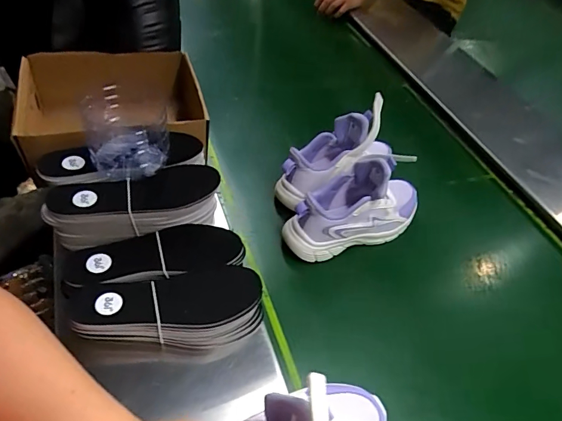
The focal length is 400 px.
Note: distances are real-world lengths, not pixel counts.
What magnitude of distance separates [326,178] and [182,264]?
0.257m

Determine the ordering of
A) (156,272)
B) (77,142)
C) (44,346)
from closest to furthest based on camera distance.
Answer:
(44,346), (156,272), (77,142)

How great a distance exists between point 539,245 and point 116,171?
677mm

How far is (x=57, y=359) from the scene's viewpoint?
0.952 ft

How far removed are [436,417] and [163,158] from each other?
47.2cm

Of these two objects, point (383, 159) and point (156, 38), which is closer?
point (383, 159)

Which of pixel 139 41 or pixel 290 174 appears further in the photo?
pixel 139 41

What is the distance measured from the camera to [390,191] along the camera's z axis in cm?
64.4

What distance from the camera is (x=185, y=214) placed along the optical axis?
519mm

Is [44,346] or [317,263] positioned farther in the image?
[317,263]

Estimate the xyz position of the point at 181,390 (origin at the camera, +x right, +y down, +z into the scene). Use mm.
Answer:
(-110, 199, 446)

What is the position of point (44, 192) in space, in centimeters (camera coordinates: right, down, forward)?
(-69.7, -5.4, 119.1)

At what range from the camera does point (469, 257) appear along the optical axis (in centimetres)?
67.8

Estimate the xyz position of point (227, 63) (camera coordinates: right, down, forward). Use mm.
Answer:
(-138, -379, 1041)

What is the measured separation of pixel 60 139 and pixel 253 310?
342mm

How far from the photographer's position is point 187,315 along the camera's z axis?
1.458 ft

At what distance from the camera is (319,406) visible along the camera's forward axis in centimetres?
30.6

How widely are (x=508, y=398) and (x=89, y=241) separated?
56.7 centimetres

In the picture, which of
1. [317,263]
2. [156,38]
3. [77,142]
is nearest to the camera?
[77,142]

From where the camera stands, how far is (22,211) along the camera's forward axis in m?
1.197

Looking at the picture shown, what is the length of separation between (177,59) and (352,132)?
316 millimetres

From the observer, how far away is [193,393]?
445mm

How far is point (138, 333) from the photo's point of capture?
447mm
